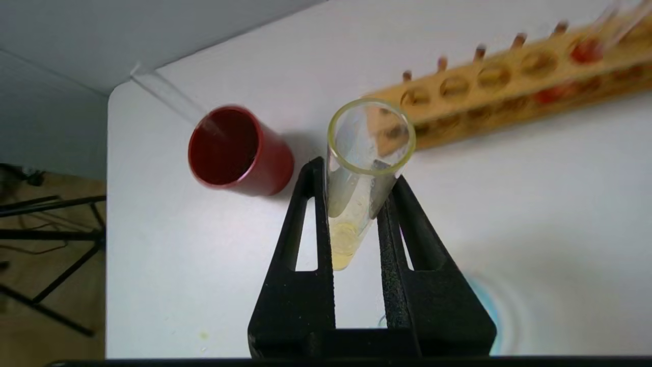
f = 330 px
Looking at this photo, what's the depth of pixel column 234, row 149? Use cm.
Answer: approx. 37.2 cm
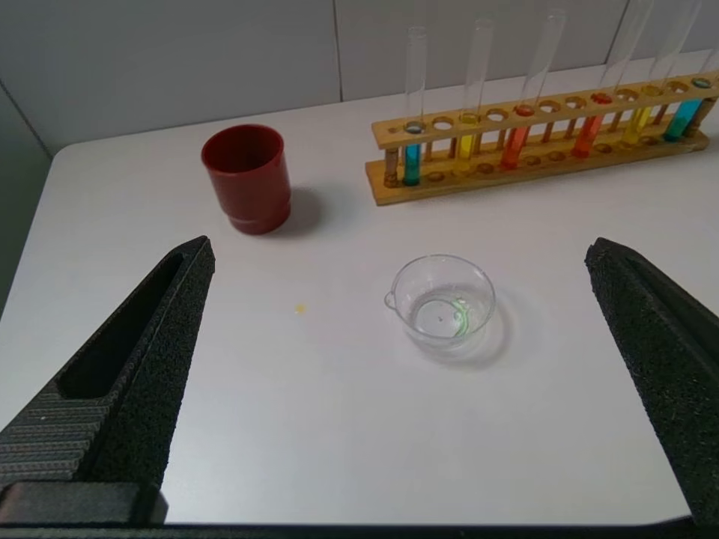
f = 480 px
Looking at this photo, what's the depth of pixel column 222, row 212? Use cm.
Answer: approx. 53.2 cm
